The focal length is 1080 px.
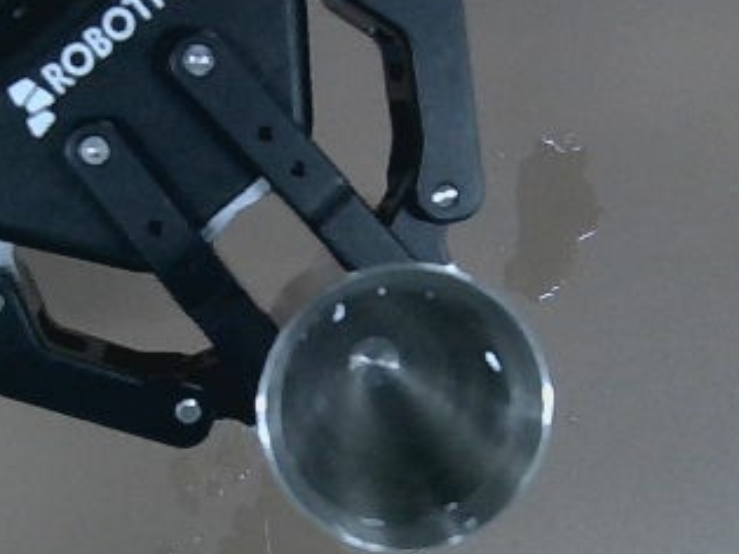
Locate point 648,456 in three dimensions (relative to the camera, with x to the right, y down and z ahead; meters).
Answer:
(0.105, 0.068, 0.411)

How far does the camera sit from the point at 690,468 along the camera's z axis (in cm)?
41.3

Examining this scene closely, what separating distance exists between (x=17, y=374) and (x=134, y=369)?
0.023 m

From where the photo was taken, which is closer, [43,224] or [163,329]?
[43,224]

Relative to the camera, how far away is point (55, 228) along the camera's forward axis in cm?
20.8

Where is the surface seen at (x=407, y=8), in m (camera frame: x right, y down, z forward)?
(0.007, -0.052, 0.216)

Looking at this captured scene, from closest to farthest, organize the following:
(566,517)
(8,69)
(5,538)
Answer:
(8,69) < (5,538) < (566,517)

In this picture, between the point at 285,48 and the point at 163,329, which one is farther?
the point at 163,329

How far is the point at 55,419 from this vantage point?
1.250 feet

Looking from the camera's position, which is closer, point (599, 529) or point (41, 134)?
point (41, 134)

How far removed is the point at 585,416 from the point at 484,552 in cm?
6.4

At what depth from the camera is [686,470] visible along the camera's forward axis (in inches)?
16.22

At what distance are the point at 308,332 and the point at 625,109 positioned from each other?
0.943 feet

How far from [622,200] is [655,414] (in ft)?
0.270

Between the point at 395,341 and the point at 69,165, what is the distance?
0.232 ft

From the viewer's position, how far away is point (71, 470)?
0.379m

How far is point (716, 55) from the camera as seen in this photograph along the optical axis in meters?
0.441

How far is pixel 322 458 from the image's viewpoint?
18.5 centimetres

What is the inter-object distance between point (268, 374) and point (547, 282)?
25.9cm

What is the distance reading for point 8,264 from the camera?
21.2cm

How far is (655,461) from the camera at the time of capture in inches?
16.18

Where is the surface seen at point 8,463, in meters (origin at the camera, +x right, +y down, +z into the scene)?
(-0.129, 0.066, 0.376)

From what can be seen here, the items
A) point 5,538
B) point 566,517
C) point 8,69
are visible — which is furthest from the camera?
point 566,517
